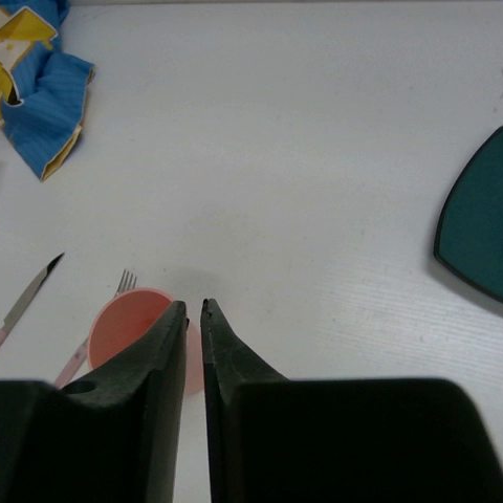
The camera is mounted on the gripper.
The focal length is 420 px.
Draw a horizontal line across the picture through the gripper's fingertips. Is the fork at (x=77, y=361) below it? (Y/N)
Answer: Y.
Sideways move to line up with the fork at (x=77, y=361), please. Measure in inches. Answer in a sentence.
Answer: The left/right displacement of the fork at (x=77, y=361) relative to the tool tip is 5.6in to the left.
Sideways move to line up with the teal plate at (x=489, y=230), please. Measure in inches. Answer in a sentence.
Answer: The left/right displacement of the teal plate at (x=489, y=230) relative to the tool tip is 10.7in to the right.
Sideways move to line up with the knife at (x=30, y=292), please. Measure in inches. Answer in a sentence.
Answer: The left/right displacement of the knife at (x=30, y=292) relative to the tool tip is 8.7in to the left.
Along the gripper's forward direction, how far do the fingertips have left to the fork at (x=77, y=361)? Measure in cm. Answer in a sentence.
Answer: The axial distance from the jaws to the fork at (x=77, y=361) is 12.8cm.
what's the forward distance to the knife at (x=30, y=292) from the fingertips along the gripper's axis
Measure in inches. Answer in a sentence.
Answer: Moving straight along its axis, the tool tip reaches the level of the knife at (x=30, y=292) after 8.7in.
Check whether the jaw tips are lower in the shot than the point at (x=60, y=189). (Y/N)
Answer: Y.
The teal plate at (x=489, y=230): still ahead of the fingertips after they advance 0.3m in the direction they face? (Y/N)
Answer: N
